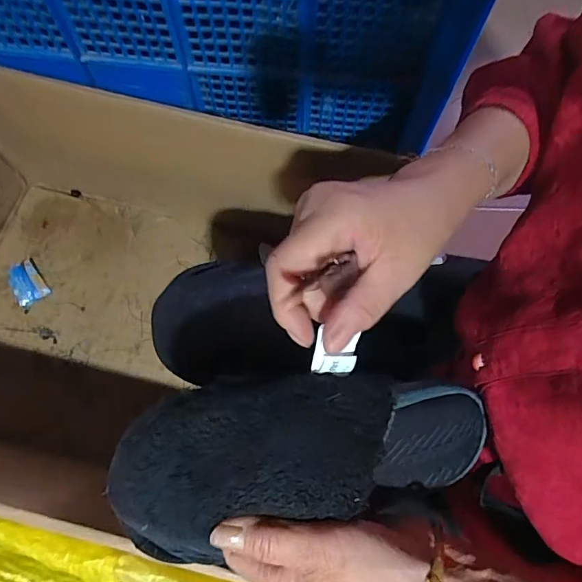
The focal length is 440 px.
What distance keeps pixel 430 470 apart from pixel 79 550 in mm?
384

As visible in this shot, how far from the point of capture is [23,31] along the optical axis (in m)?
0.58

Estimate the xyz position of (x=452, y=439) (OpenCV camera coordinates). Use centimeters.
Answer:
(9.9, 9.1, 26.4)

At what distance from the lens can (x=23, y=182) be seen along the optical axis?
85.8 cm

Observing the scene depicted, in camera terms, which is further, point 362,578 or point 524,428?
point 524,428

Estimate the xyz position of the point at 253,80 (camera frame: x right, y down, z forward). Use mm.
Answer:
(-49, -282, 610)

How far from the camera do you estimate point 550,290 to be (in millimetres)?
257

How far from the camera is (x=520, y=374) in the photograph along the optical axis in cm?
24.0

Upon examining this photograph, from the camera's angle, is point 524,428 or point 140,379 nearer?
point 524,428

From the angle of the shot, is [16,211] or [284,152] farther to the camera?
[16,211]

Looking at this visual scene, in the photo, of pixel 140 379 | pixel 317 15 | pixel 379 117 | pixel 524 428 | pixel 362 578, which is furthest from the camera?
pixel 140 379

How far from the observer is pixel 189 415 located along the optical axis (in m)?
0.21

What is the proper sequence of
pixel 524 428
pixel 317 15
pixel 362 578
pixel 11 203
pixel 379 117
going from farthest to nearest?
pixel 11 203, pixel 379 117, pixel 317 15, pixel 524 428, pixel 362 578

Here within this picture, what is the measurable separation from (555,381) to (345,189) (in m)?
0.15

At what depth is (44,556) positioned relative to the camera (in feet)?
1.47

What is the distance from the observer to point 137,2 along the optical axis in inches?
20.55

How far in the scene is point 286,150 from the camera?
58.0 cm

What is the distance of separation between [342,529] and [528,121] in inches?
10.71

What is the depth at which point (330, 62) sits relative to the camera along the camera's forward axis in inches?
22.40

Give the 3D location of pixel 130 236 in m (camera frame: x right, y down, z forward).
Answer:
(-0.299, -0.102, 0.847)

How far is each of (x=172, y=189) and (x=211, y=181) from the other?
0.361 feet

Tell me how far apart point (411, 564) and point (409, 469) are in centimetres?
5.8

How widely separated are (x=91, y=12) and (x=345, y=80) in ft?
1.03
